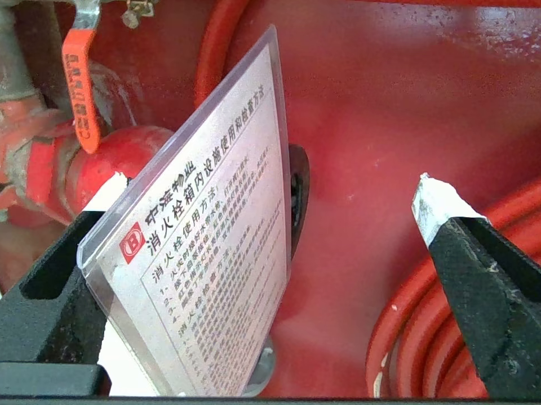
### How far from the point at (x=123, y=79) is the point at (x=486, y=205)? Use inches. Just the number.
12.8

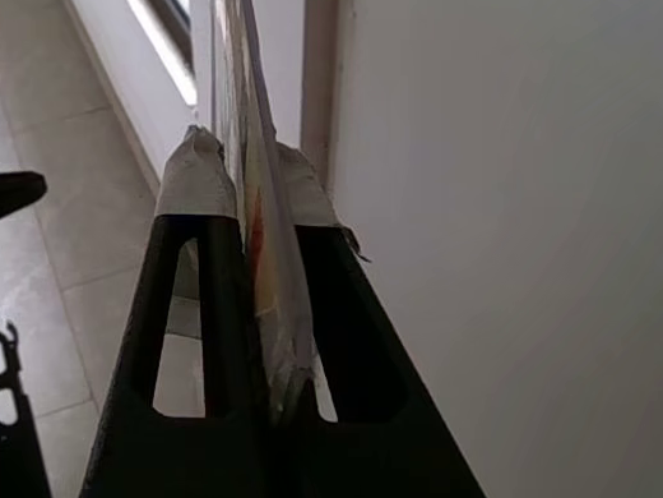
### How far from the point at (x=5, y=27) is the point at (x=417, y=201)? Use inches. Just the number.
84.2

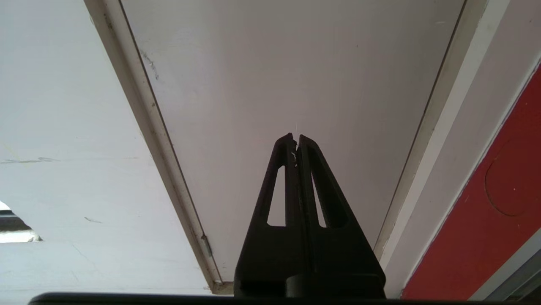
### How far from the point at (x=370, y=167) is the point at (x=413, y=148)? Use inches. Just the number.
3.7

